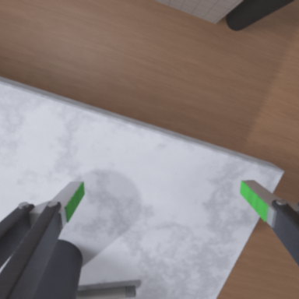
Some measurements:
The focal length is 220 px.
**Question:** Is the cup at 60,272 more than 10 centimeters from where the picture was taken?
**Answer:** yes

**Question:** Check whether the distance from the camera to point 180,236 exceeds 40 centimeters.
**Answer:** no

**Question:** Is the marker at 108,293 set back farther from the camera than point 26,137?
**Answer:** yes

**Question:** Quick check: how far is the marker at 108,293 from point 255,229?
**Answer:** approx. 101.9 centimeters

